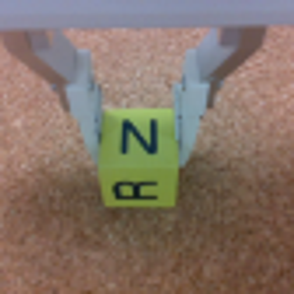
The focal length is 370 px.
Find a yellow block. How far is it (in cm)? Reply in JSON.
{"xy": [138, 166], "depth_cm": 16.3}
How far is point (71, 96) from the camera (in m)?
0.142
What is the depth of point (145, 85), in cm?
23.1
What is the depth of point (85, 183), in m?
0.190
